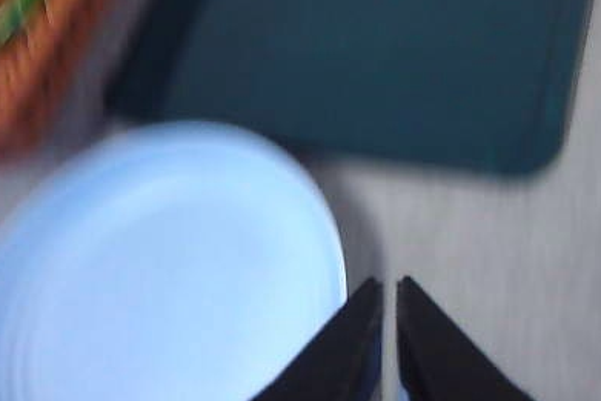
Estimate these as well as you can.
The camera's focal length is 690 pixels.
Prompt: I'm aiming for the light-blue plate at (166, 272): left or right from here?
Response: left

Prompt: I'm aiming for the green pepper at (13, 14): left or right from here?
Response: left

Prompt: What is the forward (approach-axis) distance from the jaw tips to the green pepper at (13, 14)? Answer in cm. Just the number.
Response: 34.0

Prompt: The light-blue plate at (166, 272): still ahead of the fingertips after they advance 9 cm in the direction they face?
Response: yes

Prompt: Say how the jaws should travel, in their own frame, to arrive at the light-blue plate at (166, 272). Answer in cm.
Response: left: 11.2, down: 12.3, forward: 20.0

